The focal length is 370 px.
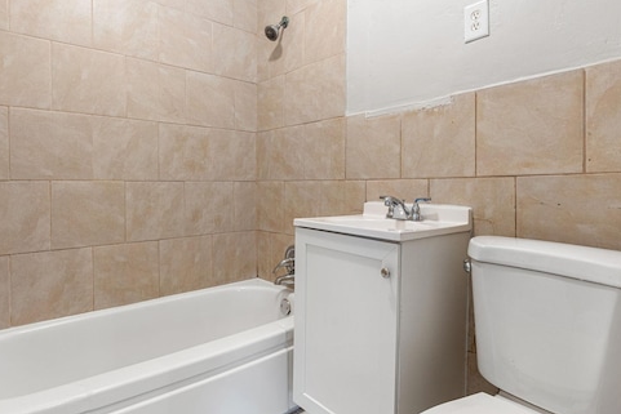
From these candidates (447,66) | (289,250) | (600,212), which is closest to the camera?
(600,212)

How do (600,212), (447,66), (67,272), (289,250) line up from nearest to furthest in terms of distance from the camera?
1. (600,212)
2. (447,66)
3. (67,272)
4. (289,250)

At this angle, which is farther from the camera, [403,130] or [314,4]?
[314,4]

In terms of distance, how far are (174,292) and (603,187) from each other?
1.85 meters

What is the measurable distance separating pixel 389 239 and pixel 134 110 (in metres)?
1.39

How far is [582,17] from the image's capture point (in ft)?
3.41

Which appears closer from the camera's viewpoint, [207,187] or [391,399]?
[391,399]

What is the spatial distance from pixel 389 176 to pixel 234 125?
103cm

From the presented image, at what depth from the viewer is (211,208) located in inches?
81.2

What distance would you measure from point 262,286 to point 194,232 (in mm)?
496

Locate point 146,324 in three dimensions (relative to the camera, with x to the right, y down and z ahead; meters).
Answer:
(-0.80, 0.56, 1.80)

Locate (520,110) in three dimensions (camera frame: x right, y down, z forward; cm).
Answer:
(66, -31, 117)

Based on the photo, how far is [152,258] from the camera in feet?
6.12

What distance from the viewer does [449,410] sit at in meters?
0.93

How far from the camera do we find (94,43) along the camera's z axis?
1.60 meters

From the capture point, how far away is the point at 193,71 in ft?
6.32

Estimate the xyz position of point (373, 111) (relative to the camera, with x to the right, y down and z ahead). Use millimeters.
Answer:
(273, -418, 1595)

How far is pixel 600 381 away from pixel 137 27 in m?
2.11

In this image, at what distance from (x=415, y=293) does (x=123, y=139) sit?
57.4 inches

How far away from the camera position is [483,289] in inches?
41.1

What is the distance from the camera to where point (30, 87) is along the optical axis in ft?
4.77

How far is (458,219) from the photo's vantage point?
1.32 meters

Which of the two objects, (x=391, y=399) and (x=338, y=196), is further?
(x=338, y=196)
